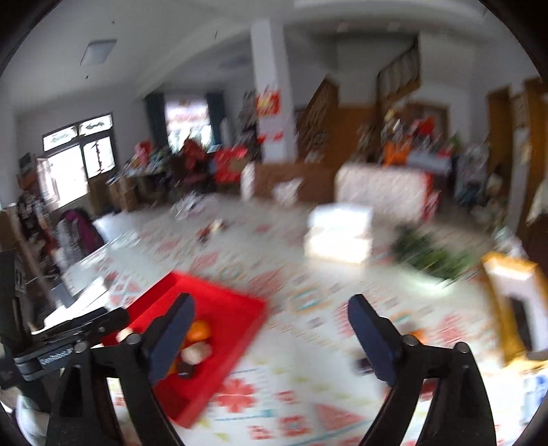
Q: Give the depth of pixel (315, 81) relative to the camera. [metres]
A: ~4.10 m
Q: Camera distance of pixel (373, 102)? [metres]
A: ~3.62 m
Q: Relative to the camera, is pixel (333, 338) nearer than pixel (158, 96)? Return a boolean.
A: True
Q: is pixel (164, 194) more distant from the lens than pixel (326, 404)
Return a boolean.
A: True
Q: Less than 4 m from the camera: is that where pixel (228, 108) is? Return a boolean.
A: False
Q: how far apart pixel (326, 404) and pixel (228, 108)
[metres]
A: ~7.75 m
